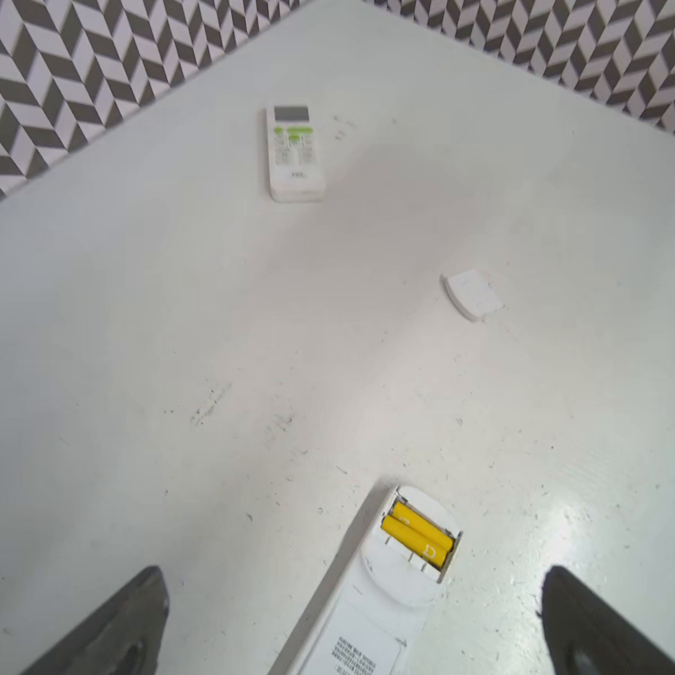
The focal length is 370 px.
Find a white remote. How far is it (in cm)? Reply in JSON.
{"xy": [297, 179], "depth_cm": 38.5}
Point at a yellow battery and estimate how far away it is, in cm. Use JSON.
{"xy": [398, 530], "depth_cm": 24.7}
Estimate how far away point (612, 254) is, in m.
0.392
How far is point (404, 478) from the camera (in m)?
0.275
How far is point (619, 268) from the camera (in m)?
0.384
